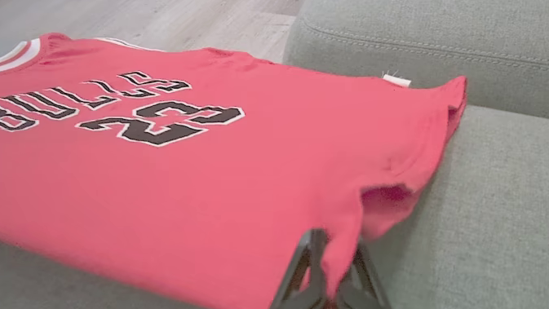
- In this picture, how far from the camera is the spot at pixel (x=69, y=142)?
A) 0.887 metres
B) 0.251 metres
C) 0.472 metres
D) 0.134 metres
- B)
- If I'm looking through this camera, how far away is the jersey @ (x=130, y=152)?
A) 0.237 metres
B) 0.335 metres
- A)
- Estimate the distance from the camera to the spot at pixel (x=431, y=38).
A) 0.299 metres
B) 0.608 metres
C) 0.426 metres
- C)
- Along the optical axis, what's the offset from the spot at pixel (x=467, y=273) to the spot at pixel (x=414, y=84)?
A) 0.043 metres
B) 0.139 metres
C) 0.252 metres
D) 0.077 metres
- C)
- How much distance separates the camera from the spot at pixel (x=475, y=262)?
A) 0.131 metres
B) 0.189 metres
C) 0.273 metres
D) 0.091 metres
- B)
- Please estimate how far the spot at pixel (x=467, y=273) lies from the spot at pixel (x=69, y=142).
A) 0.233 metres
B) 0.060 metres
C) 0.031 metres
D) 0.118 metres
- A)
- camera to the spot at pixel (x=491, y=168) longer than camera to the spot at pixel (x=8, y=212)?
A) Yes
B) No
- A)
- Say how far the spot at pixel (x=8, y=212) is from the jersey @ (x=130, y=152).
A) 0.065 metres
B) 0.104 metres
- A)
